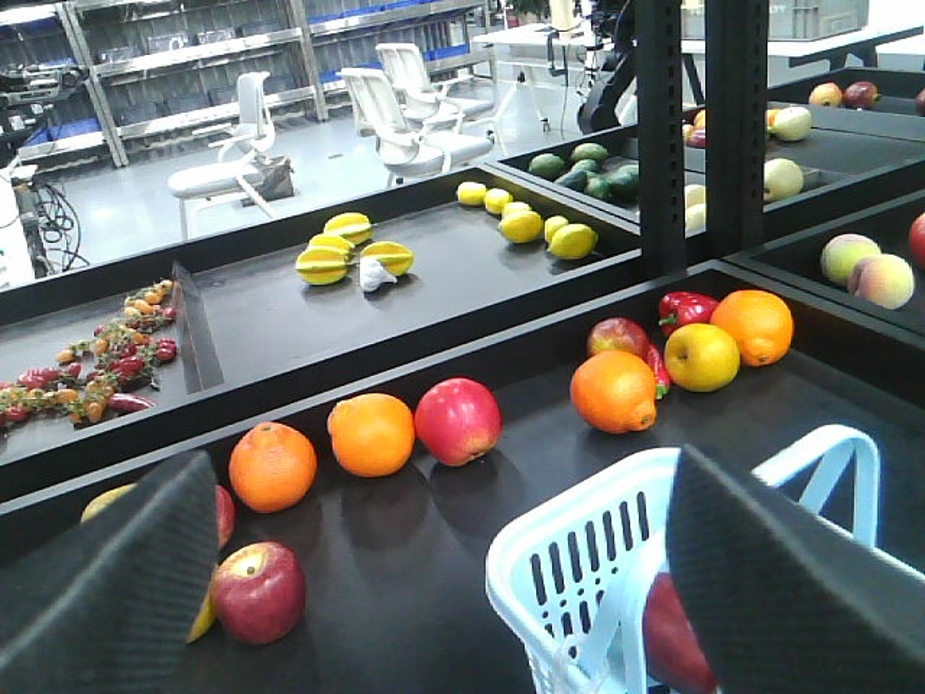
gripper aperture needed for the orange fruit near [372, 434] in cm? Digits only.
9.2
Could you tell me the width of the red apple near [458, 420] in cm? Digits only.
9.0
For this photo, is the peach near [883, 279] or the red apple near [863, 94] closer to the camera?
peach
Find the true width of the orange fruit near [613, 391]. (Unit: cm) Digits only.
9.0
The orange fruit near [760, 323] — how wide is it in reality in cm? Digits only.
9.3
